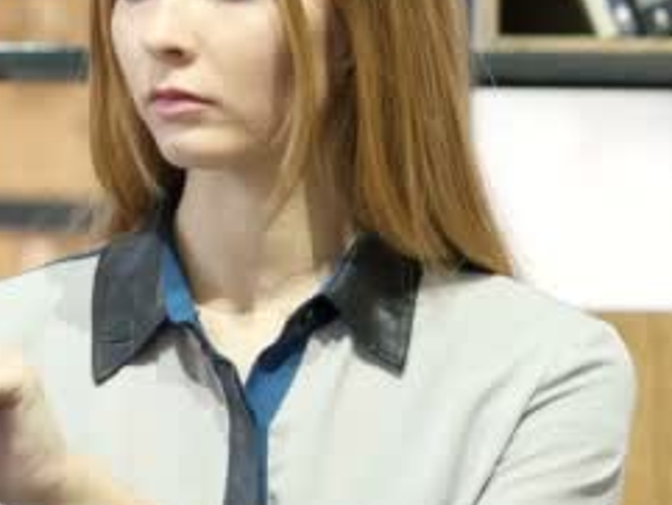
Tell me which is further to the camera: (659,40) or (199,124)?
(659,40)

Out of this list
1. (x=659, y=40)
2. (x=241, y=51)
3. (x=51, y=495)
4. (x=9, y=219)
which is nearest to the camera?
(x=51, y=495)

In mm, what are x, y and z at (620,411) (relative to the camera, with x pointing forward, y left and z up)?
(1533, -184, -103)

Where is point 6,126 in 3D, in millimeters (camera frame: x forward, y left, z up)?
(5140, 729, 278)

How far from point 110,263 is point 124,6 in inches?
7.7

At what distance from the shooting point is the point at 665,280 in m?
5.25

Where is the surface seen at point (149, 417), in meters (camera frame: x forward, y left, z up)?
(1.54, 0.12, -0.11)

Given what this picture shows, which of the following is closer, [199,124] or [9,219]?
[199,124]

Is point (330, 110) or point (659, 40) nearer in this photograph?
point (330, 110)

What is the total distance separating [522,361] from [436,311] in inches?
3.1

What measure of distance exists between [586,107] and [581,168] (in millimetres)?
140

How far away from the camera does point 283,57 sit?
4.81 ft

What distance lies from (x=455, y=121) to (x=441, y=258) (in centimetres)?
9

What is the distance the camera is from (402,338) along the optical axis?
1545mm

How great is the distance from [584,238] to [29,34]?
4.30 feet

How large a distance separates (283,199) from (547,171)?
11.7ft

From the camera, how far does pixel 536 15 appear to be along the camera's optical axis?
2629mm

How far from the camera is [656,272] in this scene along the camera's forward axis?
17.2ft

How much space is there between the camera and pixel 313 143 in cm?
152

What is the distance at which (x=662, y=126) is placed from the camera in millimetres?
5247

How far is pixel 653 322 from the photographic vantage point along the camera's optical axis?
2.36 m

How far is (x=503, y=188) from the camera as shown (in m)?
5.06

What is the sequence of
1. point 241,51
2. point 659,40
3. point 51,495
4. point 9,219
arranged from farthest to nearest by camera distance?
point 9,219 > point 659,40 > point 241,51 > point 51,495
